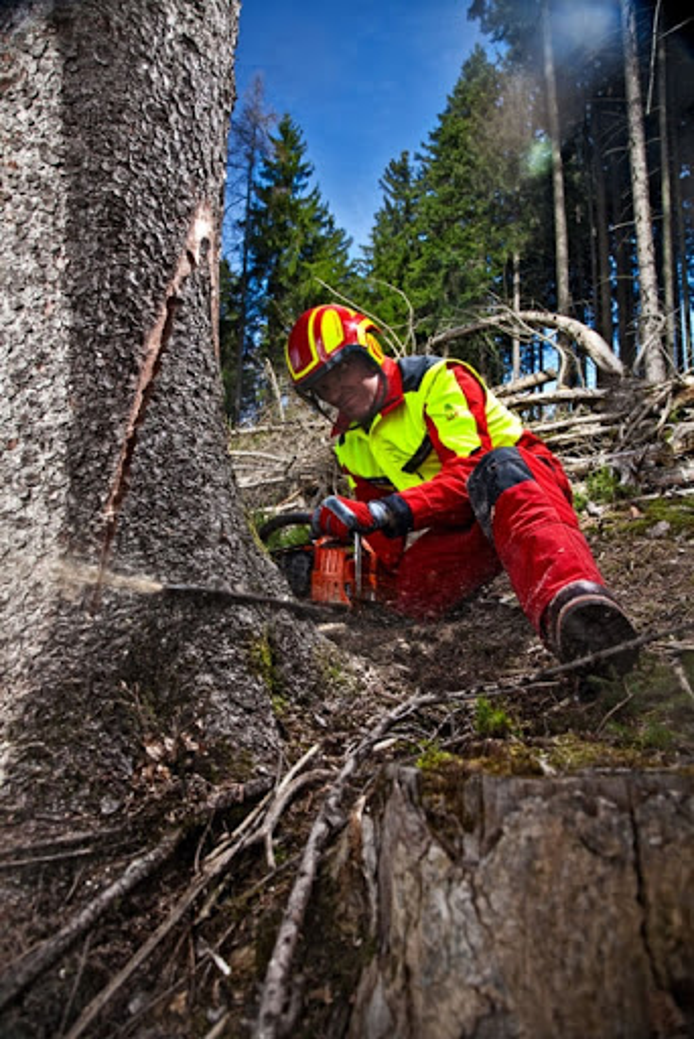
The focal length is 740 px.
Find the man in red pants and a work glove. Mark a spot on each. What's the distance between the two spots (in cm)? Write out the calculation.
Man in red pants: pixel (453, 488), depth: about 190.8 cm
Work glove: pixel (362, 518), depth: about 193.7 cm
Gap in the image plane: about 24.7 cm
Depth gap = 193.7 - 190.8 = 2.9 cm
Distance = sqrt(gap in the image plane^2 + depth gap^2) = sqrt(24.7^2 + 2.9^2) = 24.9 cm
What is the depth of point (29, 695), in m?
1.029
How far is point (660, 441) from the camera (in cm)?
306.8
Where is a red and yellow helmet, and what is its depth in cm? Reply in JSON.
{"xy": [327, 341], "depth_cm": 208.5}
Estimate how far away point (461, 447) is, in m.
1.930
